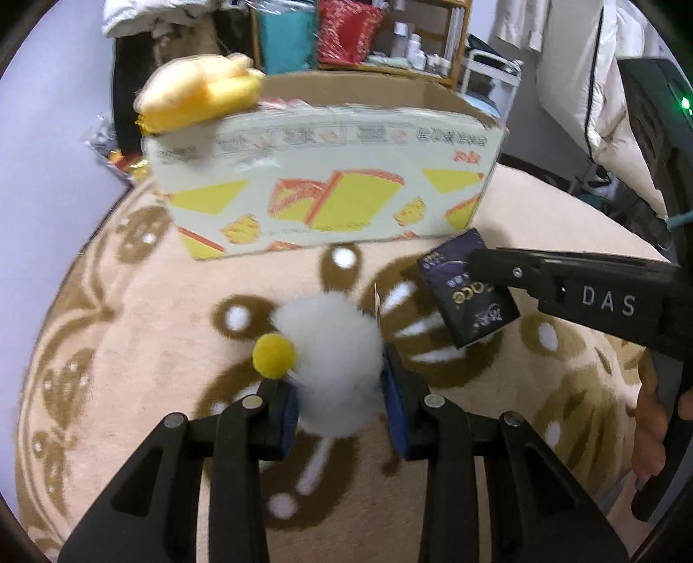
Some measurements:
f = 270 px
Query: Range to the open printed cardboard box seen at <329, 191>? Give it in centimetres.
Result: approximately 16.8 centimetres
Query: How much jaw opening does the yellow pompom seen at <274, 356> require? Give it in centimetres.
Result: approximately 1.6 centimetres
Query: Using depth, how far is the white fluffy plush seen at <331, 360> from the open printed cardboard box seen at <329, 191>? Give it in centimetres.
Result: approximately 11.7 centimetres
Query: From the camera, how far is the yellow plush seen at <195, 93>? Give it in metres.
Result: approximately 0.084 metres
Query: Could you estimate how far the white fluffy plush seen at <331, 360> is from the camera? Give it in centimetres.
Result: approximately 9.0 centimetres
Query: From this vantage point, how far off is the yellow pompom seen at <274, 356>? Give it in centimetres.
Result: approximately 8.7 centimetres
